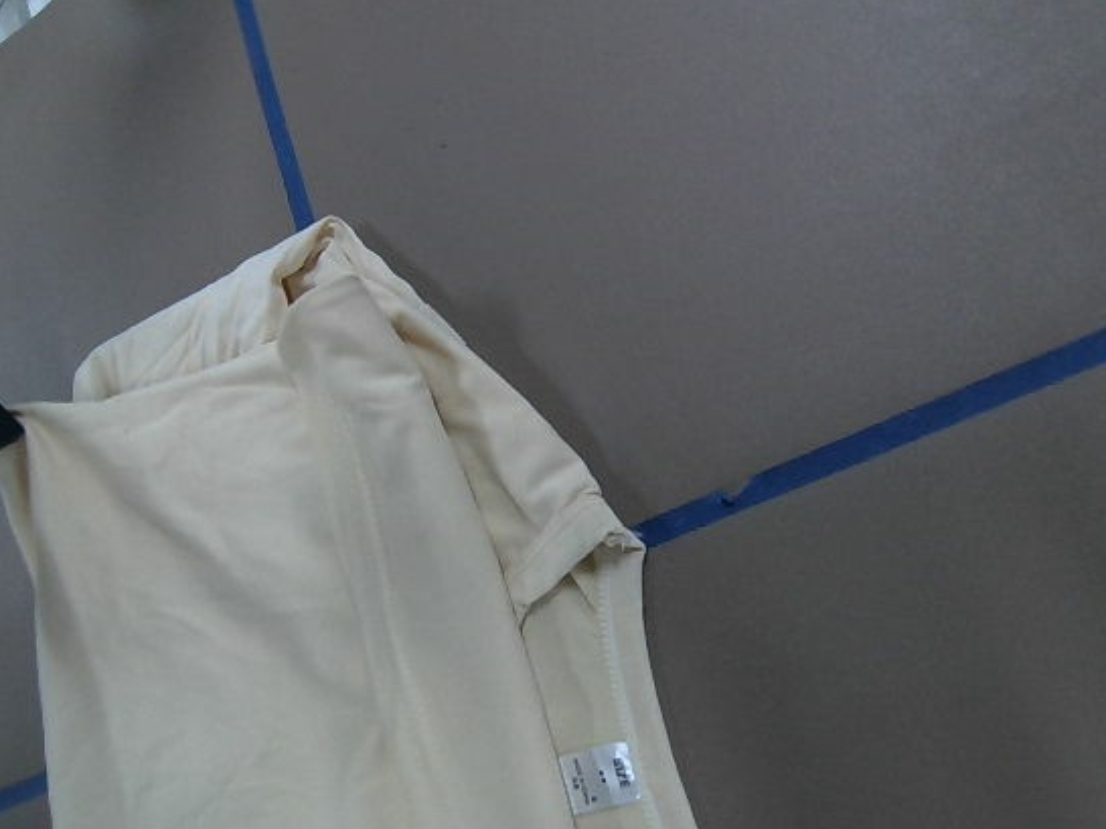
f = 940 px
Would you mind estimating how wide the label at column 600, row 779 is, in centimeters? Approximately 2.5 centimeters.
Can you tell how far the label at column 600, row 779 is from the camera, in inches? The label at column 600, row 779 sits about 12.7 inches away.
